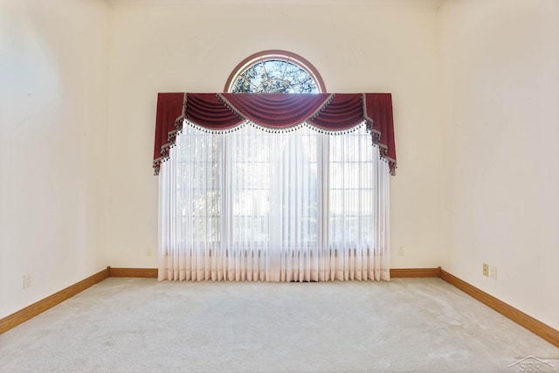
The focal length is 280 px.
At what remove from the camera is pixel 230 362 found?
1705mm

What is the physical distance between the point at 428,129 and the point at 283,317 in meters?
2.64

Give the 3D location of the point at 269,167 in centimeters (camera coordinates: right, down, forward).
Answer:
(-11, -22, 315)

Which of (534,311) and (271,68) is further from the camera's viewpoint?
(271,68)

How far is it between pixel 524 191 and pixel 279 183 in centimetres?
216

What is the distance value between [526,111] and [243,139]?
100 inches

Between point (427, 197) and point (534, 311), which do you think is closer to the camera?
point (534, 311)

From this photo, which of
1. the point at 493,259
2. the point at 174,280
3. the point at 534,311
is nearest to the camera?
the point at 534,311

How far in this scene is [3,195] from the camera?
2053 mm

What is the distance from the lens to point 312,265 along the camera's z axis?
124 inches

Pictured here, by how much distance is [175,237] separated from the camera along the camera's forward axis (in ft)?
10.3

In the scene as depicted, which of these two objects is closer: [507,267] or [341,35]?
[507,267]

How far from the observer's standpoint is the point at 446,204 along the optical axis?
10.3 feet

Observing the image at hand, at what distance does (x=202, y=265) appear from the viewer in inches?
124

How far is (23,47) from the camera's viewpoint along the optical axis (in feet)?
7.35

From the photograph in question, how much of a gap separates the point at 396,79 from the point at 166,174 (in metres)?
2.89

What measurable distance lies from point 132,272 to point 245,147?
1.98 metres

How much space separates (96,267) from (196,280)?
1120mm

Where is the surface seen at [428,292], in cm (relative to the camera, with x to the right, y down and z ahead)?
(151, 107, 281)

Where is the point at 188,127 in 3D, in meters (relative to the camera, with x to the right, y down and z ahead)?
(-1.04, -0.67, 3.15)

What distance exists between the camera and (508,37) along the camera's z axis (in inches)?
92.0

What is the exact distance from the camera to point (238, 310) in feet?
7.92

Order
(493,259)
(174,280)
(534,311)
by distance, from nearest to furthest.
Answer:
1. (534,311)
2. (493,259)
3. (174,280)
